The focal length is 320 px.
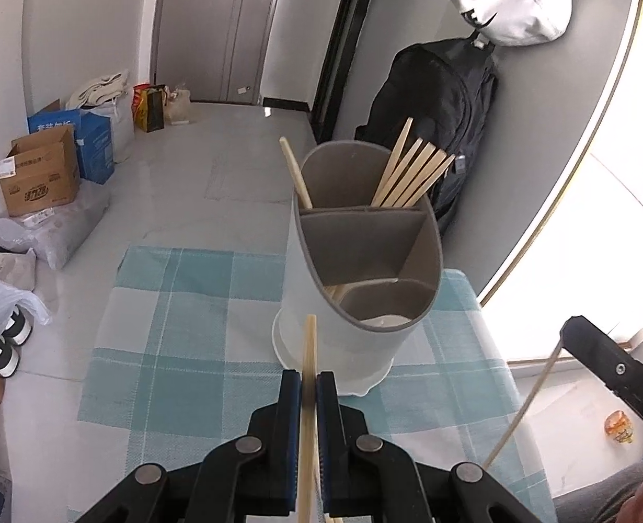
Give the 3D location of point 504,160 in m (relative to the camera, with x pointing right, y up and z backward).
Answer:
(0.295, 0.171, -0.445)

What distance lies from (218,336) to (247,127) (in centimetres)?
181.1

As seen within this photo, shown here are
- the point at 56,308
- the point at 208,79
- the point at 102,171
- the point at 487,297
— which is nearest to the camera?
the point at 487,297

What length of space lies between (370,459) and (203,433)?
0.19 meters

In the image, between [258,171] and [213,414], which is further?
[258,171]

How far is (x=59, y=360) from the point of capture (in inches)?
21.91

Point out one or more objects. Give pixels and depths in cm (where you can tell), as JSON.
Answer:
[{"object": "chopstick", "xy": [307, 448], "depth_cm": 10.7}, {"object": "black backpack", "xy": [437, 103], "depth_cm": 42.2}, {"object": "white utensil holder", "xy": [359, 286]}, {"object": "blue-white checked cloth", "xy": [181, 344], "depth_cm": 25.8}]

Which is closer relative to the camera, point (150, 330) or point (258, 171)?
point (150, 330)

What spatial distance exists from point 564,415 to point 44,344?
170.3 cm

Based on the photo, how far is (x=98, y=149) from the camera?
98.0cm

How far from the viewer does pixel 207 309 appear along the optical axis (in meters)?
0.29

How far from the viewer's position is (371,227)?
22.4 cm

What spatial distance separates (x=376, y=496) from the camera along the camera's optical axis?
59 mm

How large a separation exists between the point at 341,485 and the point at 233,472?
25 mm

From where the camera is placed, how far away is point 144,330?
25.6 centimetres

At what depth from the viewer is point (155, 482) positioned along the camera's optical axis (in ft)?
0.17

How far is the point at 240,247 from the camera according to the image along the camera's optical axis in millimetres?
999

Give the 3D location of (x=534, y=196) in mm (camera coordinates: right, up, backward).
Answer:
(306, 103, -387)
